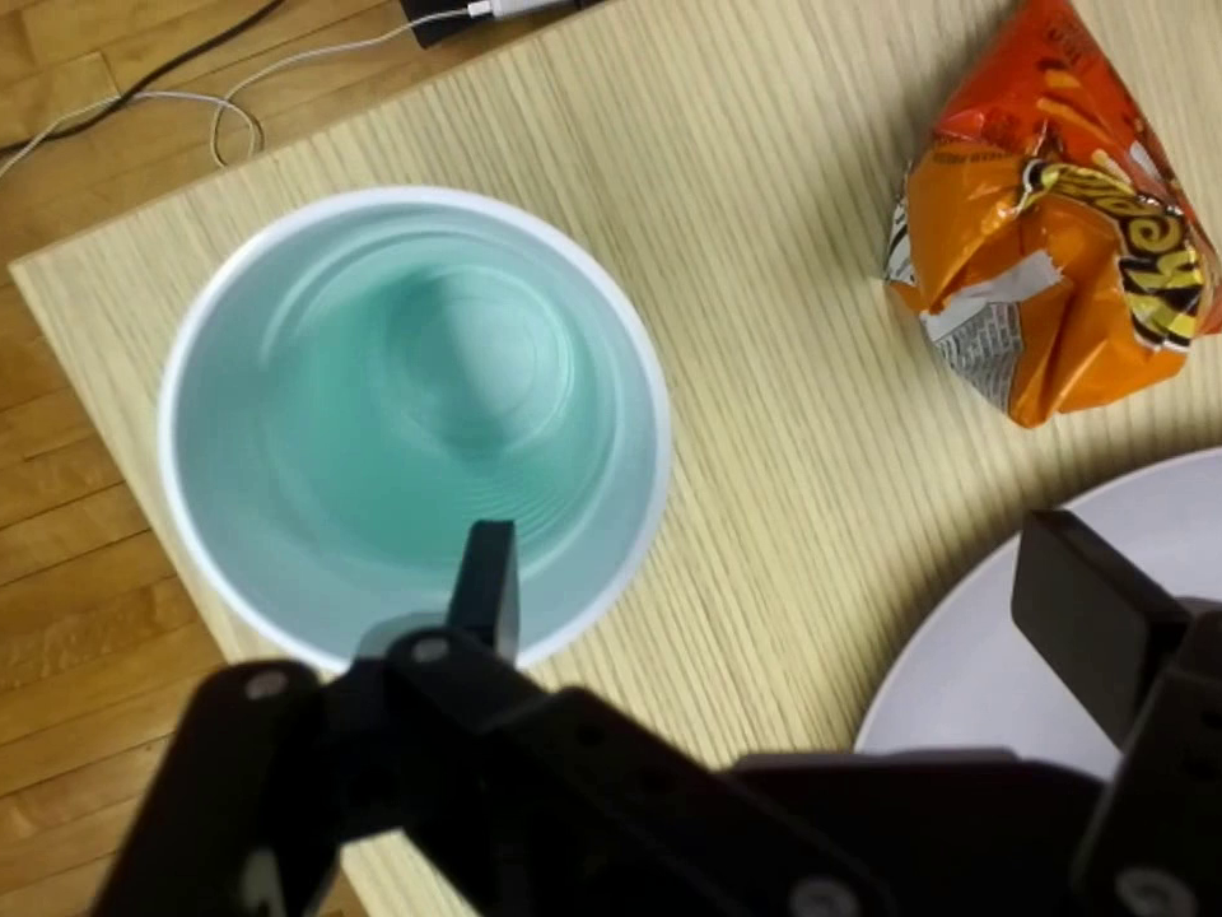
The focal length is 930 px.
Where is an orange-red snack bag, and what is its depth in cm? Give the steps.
Pixel: (1057, 275)
Edge pixels: (951, 100), (1138, 388)
Span in the image = √((1138 - 951)² + (388 - 100)²) = 343 px
Physical span ≈ 8.8 cm
Distance = focal length · physical span / span in the image = 930 · 8.8 / 343 = 23.9 cm
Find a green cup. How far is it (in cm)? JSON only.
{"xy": [411, 392], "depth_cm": 27.4}
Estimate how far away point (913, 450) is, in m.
0.299
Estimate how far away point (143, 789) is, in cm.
107.6
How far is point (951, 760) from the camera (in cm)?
9.7
